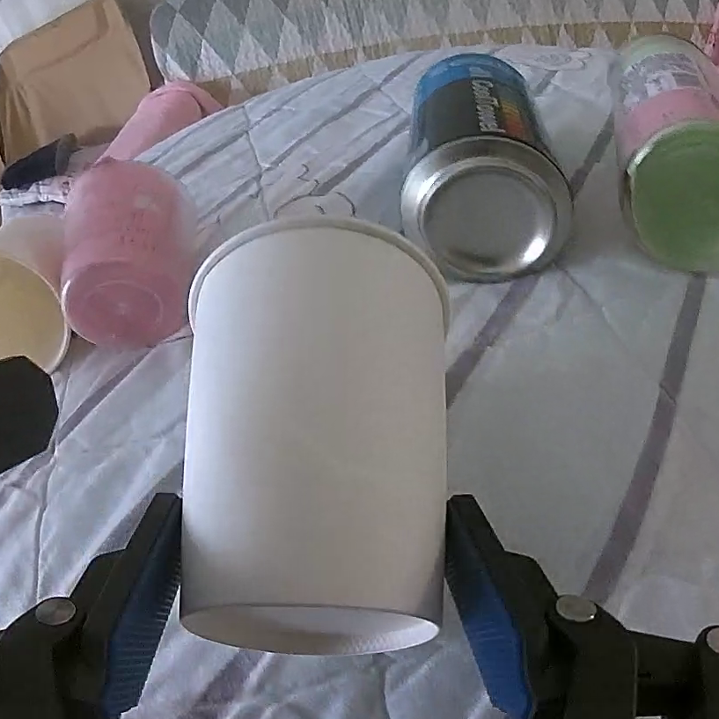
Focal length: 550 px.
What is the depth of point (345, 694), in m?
0.112
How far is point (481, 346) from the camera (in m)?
0.176
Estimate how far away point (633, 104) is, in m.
0.169
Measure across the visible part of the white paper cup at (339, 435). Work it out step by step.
Actual size ≈ 5.3 cm
Edges: (186, 433), (446, 438)
Size in the image = √((446 - 186)² + (438 - 433)²) = 260 px
